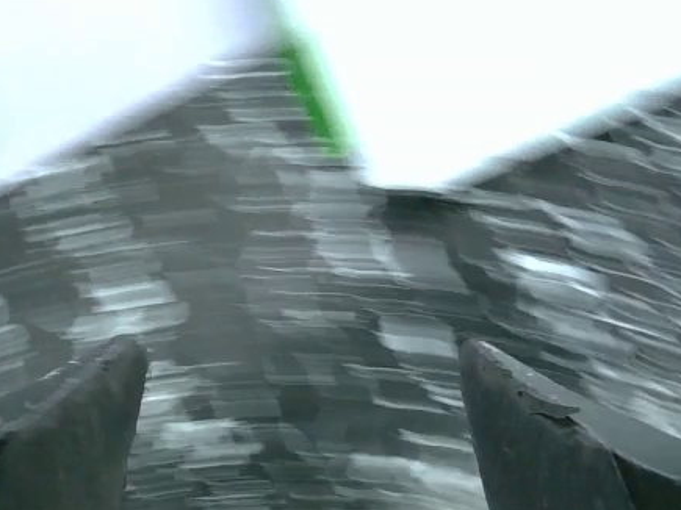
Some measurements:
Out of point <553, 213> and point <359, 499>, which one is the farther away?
point <553, 213>
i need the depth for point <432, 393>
48.1 cm
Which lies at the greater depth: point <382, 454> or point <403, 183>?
point <403, 183>
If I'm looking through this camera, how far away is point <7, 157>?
56.0 cm
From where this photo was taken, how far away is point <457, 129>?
50.5 cm
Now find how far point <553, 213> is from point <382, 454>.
25.1 cm
